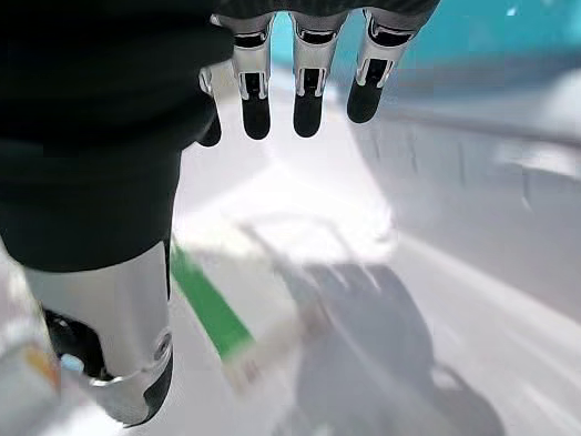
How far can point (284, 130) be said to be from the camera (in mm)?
420

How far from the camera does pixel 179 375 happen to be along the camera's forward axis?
217 mm

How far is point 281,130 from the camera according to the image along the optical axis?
0.423 meters

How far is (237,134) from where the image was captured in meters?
0.409

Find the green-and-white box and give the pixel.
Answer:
(215,321)

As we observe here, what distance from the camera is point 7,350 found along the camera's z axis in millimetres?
267
